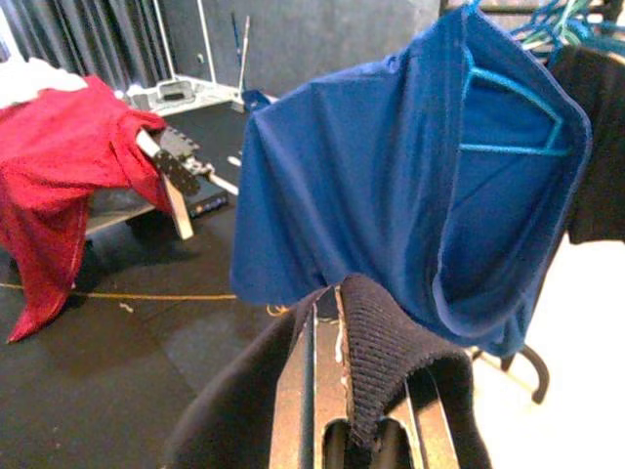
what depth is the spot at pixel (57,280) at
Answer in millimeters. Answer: 1172 millimeters
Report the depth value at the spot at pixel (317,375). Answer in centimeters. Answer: 7.0 centimeters
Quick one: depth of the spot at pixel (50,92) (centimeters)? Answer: 141.0 centimeters
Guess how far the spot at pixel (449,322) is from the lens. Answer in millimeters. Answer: 474 millimeters
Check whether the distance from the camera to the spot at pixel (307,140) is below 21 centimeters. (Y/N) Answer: N
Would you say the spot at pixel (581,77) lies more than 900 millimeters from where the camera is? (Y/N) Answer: N
